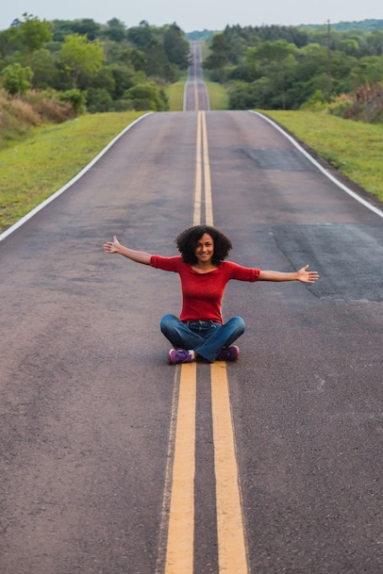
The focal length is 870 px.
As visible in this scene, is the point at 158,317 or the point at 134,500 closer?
the point at 134,500

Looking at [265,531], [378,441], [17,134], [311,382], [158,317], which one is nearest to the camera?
[265,531]

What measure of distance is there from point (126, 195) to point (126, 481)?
16.5 m

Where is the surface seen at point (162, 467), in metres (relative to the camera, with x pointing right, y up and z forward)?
(-0.18, -1.12, 5.37)

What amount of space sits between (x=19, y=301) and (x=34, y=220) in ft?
24.5

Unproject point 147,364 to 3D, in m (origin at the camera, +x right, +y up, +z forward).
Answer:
(-0.40, -0.70, 7.83)

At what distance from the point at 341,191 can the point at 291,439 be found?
55.3ft

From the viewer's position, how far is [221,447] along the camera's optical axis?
18.6 feet

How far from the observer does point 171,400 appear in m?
6.73

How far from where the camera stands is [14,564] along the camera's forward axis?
416cm

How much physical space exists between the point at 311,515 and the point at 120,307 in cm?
586

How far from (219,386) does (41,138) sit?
3254 cm

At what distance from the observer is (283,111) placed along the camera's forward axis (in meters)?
50.4

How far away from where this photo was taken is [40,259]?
13555mm

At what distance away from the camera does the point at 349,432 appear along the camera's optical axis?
19.6ft

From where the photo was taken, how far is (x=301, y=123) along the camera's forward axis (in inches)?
1614

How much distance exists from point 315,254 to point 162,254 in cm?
244

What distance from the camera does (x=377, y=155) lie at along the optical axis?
29.5m

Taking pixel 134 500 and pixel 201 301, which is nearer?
pixel 134 500

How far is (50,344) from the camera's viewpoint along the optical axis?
849cm

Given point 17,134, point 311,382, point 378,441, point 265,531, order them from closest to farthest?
point 265,531 → point 378,441 → point 311,382 → point 17,134

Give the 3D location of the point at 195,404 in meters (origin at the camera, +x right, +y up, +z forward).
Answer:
(0.03, -0.89, 6.55)

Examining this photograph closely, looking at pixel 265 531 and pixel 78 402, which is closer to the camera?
pixel 265 531
